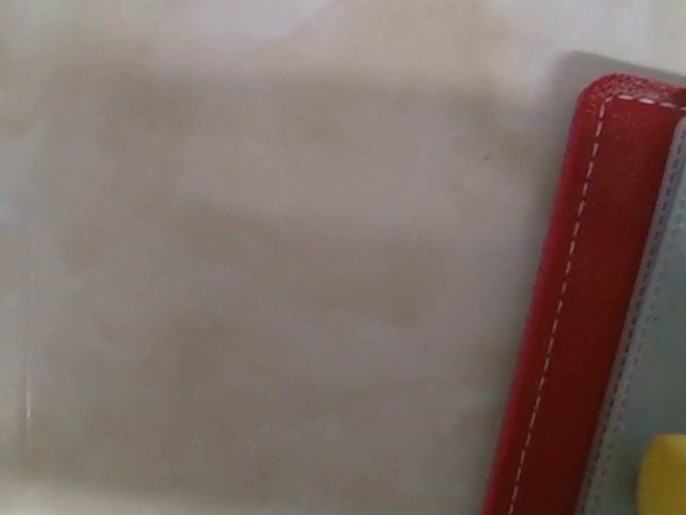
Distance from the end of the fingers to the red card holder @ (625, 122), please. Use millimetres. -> Estimated at 69 mm.
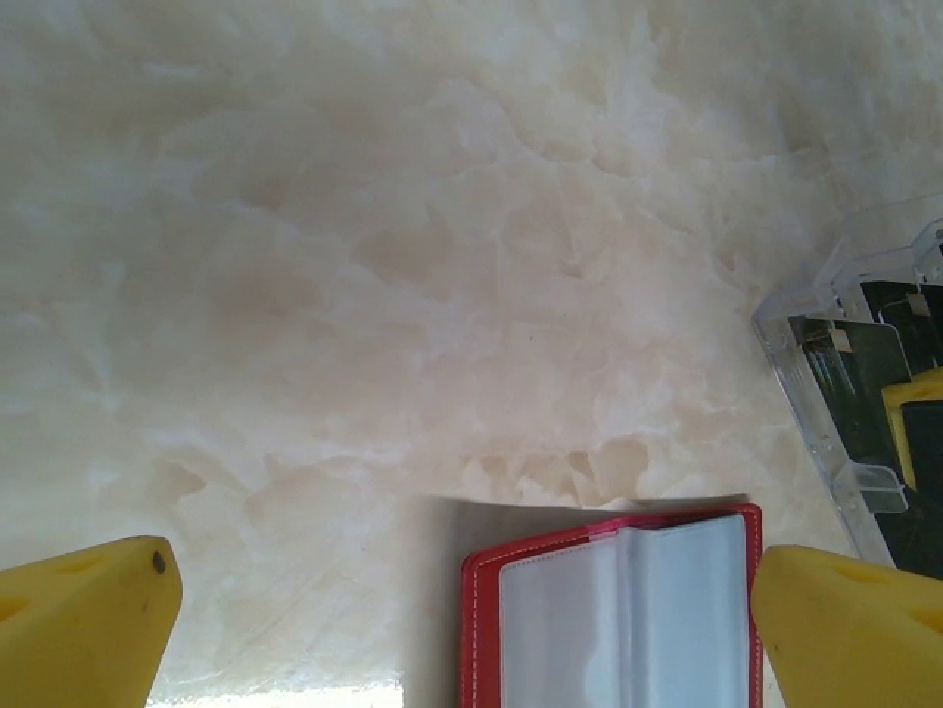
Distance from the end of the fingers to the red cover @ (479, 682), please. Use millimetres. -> Estimated at 102 mm.
